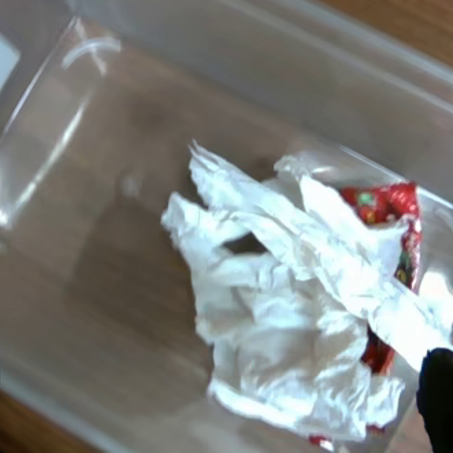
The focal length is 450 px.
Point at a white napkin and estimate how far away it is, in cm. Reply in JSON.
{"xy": [292, 300], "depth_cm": 21.5}
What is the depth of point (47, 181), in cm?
27.5
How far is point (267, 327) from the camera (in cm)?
21.7
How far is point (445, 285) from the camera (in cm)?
25.5
